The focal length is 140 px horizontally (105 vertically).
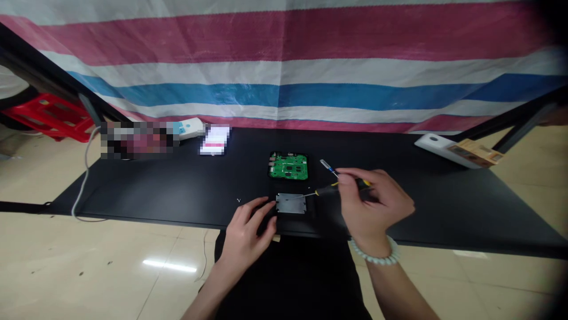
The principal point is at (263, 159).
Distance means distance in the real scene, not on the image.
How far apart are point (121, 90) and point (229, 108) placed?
0.284 metres

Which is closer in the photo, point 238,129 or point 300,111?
point 300,111

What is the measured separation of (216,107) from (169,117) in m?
0.194

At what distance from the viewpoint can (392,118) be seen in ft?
1.283

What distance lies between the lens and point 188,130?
44.4 centimetres

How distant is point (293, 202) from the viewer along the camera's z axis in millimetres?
308

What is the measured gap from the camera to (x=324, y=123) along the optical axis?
43.8 cm

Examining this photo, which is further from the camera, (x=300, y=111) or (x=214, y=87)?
(x=300, y=111)

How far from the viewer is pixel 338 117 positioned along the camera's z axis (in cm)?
40.5

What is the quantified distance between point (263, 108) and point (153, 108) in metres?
0.347

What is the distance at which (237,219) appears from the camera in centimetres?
25.6

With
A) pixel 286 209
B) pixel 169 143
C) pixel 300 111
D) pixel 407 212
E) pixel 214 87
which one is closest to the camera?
pixel 407 212

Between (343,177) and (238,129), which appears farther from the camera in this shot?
(238,129)

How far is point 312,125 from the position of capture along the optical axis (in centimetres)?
45.2

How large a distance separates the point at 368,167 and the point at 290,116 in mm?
318

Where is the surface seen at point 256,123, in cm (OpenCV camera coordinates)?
(-2.4, -16.3, 47.3)

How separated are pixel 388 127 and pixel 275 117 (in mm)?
352

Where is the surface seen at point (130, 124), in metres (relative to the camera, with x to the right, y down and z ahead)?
(-0.388, -0.136, 0.405)

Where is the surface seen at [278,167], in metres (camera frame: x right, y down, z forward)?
(0.041, 0.026, 0.366)

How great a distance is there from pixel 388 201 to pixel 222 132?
0.476 m

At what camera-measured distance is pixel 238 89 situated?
1.140 feet

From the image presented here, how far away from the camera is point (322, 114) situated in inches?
15.83

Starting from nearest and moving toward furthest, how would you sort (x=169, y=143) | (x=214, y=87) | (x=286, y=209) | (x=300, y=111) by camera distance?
(x=286, y=209) < (x=214, y=87) < (x=300, y=111) < (x=169, y=143)
